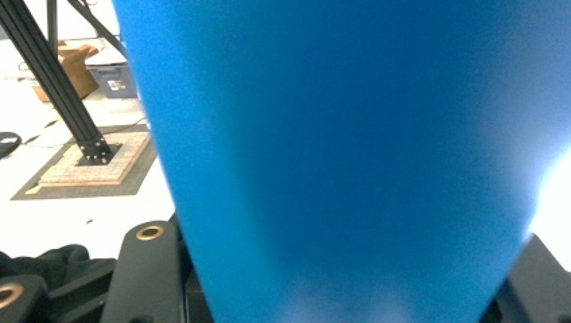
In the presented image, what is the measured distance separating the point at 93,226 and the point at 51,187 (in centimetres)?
46.9

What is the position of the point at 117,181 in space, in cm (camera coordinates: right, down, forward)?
(-85.5, 10.2, 148.9)

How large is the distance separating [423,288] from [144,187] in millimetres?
1561

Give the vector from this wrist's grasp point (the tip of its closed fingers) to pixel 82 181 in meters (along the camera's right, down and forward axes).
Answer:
(-1.058, 0.097, 1.396)

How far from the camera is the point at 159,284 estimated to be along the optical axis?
2.64 inches

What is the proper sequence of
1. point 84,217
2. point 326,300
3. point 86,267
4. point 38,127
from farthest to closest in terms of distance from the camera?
point 38,127 > point 84,217 > point 86,267 > point 326,300

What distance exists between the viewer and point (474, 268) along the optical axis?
0.195 ft

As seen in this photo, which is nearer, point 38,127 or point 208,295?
point 208,295

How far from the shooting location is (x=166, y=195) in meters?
1.388

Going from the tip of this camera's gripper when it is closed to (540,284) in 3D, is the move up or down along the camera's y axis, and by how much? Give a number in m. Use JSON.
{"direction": "down", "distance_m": 0.021}

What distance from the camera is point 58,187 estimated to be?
1.499 m

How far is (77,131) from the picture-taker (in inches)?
59.78

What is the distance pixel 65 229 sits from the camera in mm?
1264

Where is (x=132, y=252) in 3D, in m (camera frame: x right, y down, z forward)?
(-0.040, 0.024, 0.076)

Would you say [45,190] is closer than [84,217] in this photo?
No

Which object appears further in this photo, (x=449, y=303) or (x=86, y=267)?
(x=86, y=267)

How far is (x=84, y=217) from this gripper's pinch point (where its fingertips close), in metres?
1.531

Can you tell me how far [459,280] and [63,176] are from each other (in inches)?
75.78

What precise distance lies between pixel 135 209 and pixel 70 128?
1.995 ft

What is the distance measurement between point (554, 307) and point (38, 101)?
327.0cm

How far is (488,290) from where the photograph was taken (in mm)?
65

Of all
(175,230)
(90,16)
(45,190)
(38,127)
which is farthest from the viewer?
(38,127)

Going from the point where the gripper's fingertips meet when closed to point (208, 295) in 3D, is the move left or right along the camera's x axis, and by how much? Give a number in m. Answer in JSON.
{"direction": "left", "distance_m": 0.028}

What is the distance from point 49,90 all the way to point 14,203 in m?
0.589

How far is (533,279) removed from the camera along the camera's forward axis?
66mm

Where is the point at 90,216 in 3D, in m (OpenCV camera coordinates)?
(-0.878, 0.249, 1.314)

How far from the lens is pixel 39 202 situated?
1.423 meters
